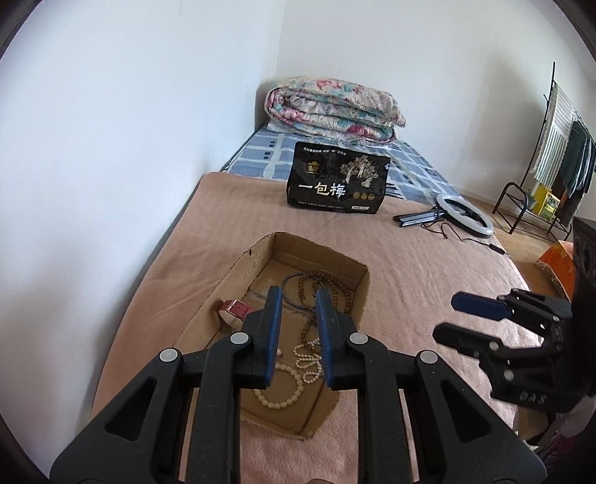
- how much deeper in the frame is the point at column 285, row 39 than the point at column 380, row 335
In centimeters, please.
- 76.0 cm
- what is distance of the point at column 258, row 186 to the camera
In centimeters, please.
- 58.1 cm
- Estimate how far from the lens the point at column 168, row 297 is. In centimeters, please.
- 30.6 cm
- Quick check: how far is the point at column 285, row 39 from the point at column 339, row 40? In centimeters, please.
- 35.8 cm
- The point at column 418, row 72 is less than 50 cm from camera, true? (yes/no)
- No
